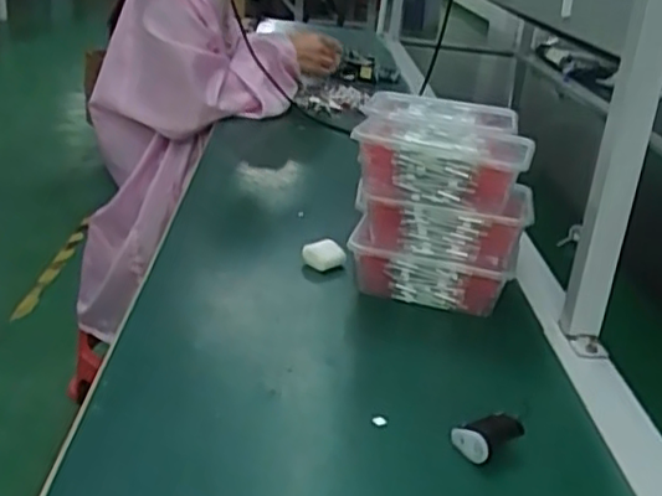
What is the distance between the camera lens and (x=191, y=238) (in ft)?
2.998

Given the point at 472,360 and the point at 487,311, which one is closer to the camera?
the point at 472,360

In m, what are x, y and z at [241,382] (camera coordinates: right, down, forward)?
(-0.070, 0.106, 0.608)

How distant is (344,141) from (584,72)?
870 millimetres

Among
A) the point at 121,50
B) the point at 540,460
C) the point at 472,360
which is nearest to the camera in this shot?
the point at 540,460

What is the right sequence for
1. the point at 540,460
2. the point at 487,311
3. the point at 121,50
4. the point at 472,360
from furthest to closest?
1. the point at 121,50
2. the point at 487,311
3. the point at 472,360
4. the point at 540,460

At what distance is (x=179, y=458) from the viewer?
536 millimetres

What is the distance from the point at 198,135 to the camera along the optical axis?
1368 millimetres

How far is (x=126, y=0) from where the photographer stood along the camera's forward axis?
1276 millimetres

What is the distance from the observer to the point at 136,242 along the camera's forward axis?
57.27 inches

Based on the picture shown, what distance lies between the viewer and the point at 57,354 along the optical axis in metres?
1.997

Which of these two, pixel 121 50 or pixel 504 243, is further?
pixel 121 50

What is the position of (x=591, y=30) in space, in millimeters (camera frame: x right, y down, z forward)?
(296, -247, 862)

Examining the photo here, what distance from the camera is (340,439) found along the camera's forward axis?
0.563 m

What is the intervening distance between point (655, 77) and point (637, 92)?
0.092 feet

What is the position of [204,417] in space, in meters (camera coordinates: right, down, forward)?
(-0.094, 0.125, 0.572)

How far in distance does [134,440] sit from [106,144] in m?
0.946

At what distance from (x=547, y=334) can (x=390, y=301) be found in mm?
156

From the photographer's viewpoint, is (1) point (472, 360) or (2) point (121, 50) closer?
(1) point (472, 360)

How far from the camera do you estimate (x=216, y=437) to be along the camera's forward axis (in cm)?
55.7

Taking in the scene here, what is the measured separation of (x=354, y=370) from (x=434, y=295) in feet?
0.494

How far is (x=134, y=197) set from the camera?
145.1cm

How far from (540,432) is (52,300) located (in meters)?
1.827
